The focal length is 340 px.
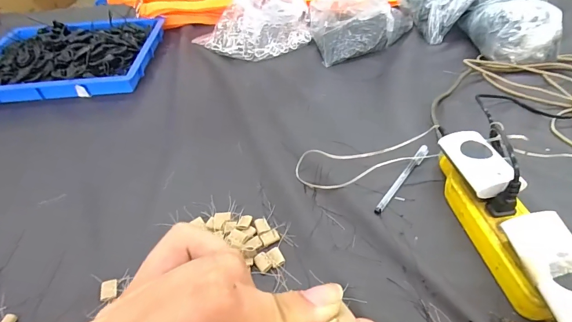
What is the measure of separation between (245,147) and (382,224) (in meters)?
0.229

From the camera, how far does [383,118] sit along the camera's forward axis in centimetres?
53.1

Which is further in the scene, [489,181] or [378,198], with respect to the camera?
[378,198]

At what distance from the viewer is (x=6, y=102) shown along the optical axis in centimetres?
65.1

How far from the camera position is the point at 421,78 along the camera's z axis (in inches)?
23.56

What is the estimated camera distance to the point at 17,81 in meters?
0.665

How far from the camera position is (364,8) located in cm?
68.9

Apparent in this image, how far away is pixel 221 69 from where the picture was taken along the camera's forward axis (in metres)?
0.679

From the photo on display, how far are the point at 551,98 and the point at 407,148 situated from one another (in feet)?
0.888

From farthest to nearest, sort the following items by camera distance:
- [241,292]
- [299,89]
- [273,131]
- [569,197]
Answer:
[299,89] > [273,131] > [569,197] > [241,292]

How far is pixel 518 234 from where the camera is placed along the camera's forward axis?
0.301m

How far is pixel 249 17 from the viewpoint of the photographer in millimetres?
690

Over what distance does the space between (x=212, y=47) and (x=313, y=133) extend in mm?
357

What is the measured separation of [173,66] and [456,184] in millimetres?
581

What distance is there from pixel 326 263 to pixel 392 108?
298 mm

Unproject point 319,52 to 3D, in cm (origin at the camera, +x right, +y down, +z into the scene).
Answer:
(7.0, -22.6, 70.6)

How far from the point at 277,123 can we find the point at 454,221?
0.965ft

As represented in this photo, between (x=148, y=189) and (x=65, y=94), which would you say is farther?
(x=65, y=94)

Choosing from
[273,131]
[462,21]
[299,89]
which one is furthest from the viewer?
[462,21]

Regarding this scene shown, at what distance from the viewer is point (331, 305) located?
9.8cm

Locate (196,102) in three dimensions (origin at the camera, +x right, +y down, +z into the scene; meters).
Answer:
(-0.154, -0.101, 0.602)

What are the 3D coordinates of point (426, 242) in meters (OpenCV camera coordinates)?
(0.155, 0.089, 0.369)

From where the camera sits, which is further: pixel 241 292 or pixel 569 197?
pixel 569 197
